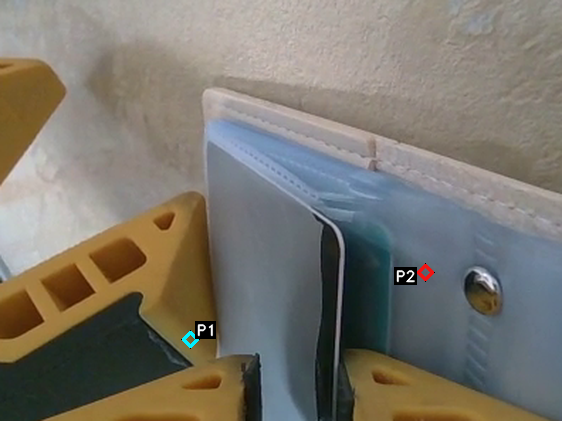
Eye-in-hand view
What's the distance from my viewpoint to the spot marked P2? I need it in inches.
3.5 inches

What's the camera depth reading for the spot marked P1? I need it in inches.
4.9 inches

